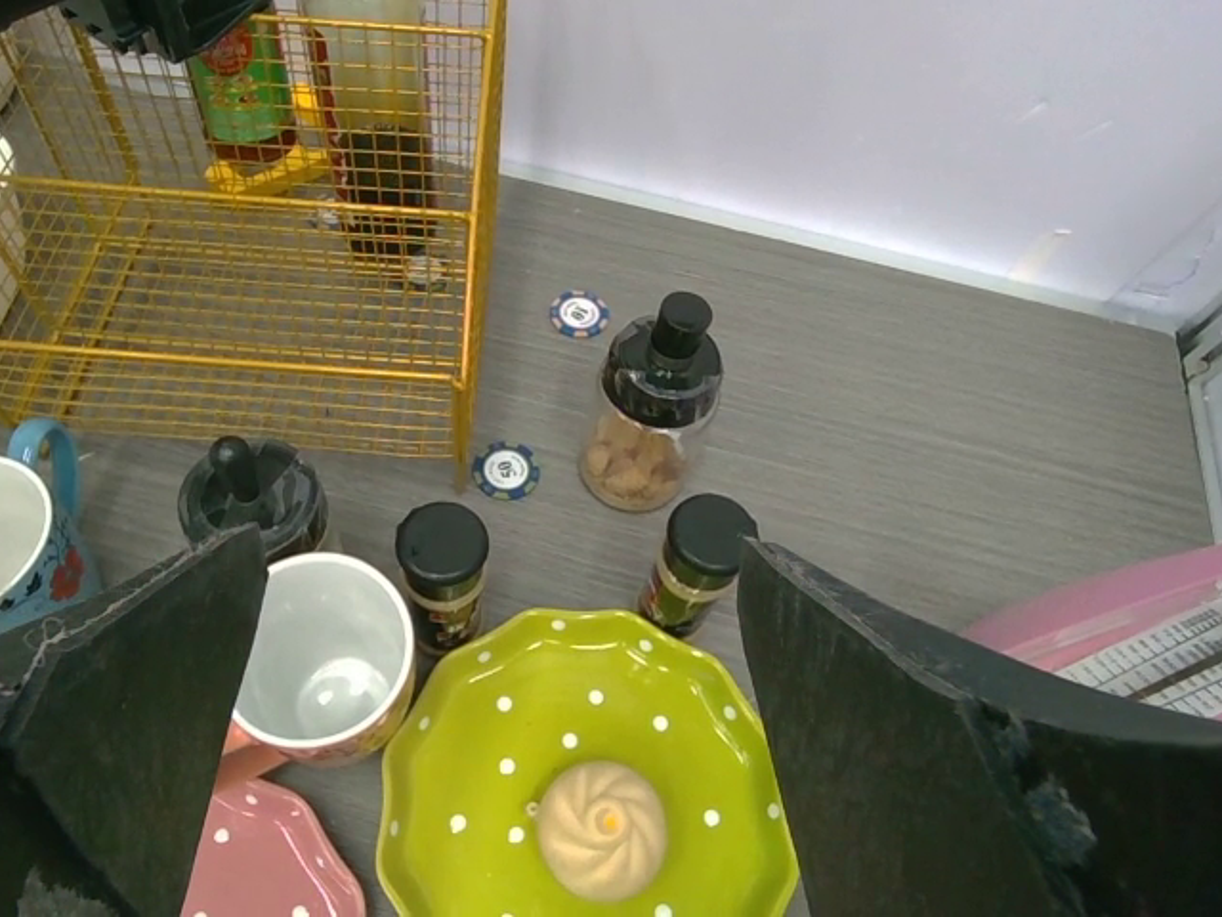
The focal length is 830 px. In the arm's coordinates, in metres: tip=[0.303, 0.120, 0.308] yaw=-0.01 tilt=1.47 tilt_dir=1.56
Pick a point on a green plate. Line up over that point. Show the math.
Green plate: pixel (482, 765)
Spot straight below the gripper: (489, 836)
Offset right in the picture ≈ -0.004 m
Offset up in the picture ≈ 0.033 m
Picture right, in the arm's axes = (cos(yaw), sin(yaw)) = (cos(-0.01), sin(-0.01)) = (1.000, -0.010)
Picture up, in the arm's axes = (-sin(yaw), cos(yaw)) = (0.010, 1.000)
Move = offset right × picture right + offset up × picture up = -0.004 × (1.000, -0.010) + 0.033 × (0.010, 1.000) = (-0.004, 0.033) m
Target = tip + move = (0.303, 0.120) + (-0.004, 0.033) = (0.299, 0.153) m
Length of the move = √((-0.004)² + 0.033²) = 0.033 m
Lined up already (within 0.02 m)? 0.033 ≥ 0.02, so no
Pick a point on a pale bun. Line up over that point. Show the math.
Pale bun: pixel (602, 828)
Spot straight below the gripper: (489, 836)
Offset right in the picture ≈ 0.049 m
Offset up in the picture ≈ -0.002 m
Picture right, in the arm's axes = (cos(yaw), sin(yaw)) = (cos(-0.01), sin(-0.01)) = (1.000, -0.010)
Picture up, in the arm's axes = (-sin(yaw), cos(yaw)) = (0.010, 1.000)
Move = offset right × picture right + offset up × picture up = 0.049 × (1.000, -0.010) + (-0.002) × (0.010, 1.000) = (0.049, -0.002) m
Target = tip + move = (0.303, 0.120) + (0.049, -0.002) = (0.352, 0.118) m
Length of the move = √(0.049² + (-0.002)²) = 0.049 m
Lined up already (within 0.02 m)? 0.049 ≥ 0.02, so no
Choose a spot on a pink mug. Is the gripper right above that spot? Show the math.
Pink mug: pixel (319, 660)
Spot straight below the gripper: (489, 836)
Offset right in the picture ≈ -0.088 m
Offset up in the picture ≈ 0.080 m
Picture right, in the arm's axes = (cos(yaw), sin(yaw)) = (cos(-0.01), sin(-0.01)) = (1.000, -0.010)
Picture up, in the arm's axes = (-sin(yaw), cos(yaw)) = (0.010, 1.000)
Move = offset right × picture right + offset up × picture up = -0.088 × (1.000, -0.010) + 0.080 × (0.010, 1.000) = (-0.087, 0.081) m
Target = tip + move = (0.303, 0.120) + (-0.087, 0.081) = (0.216, 0.201) m
Length of the move = √((-0.087)² + 0.081²) = 0.119 m
Lined up (within 0.02 m)? 0.119 ≥ 0.02, so no
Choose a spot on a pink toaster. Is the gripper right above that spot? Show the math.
Pink toaster: pixel (1169, 640)
Spot straight below the gripper: (489, 836)
Offset right in the picture ≈ 0.239 m
Offset up in the picture ≈ 0.040 m
Picture right, in the arm's axes = (cos(yaw), sin(yaw)) = (cos(-0.01), sin(-0.01)) = (1.000, -0.010)
Picture up, in the arm's axes = (-sin(yaw), cos(yaw)) = (0.010, 1.000)
Move = offset right × picture right + offset up × picture up = 0.239 × (1.000, -0.010) + 0.040 × (0.010, 1.000) = (0.239, 0.038) m
Target = tip + move = (0.303, 0.120) + (0.239, 0.038) = (0.542, 0.158) m
Length of the move = √(0.239² + 0.038²) = 0.242 m
Lined up (within 0.02 m)? 0.242 ≥ 0.02, so no
